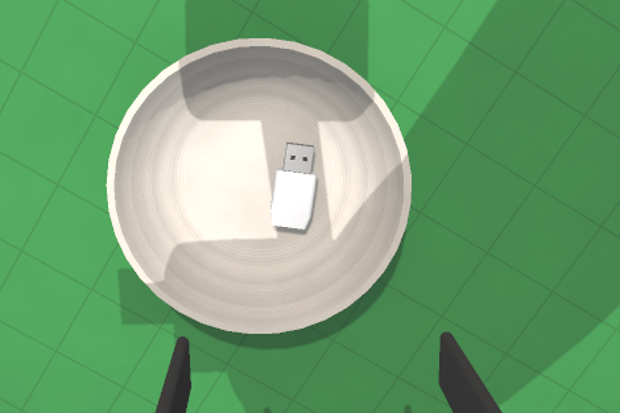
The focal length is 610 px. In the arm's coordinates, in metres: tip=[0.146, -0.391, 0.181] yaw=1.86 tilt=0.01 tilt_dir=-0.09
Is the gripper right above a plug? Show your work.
Plug: at (294, 188)
Spot straight below the gripper: (293, 214)
Gap right in the picture ≈ 0.000 m
Gap up in the picture ≈ 0.011 m
Picture right, in the arm's axes = (cos(yaw), sin(yaw)) = (cos(1.86), sin(1.86)) = (-0.285, 0.958)
Picture up, in the arm's axes = (-sin(yaw), cos(yaw)) = (-0.958, -0.285)
Move = gap right × picture right + gap up × picture up = 0.000 × (-0.285, 0.958) + 0.011 × (-0.958, -0.285) = (-0.011, -0.003) m
Target = tip + move = (0.146, -0.391) + (-0.011, -0.003) = (0.135, -0.394) m
Distance to move = √((-0.011)² + (-0.003)²) = 0.011 m
Lined up (within 0.02 m)? 0.011 < 0.02, so yes
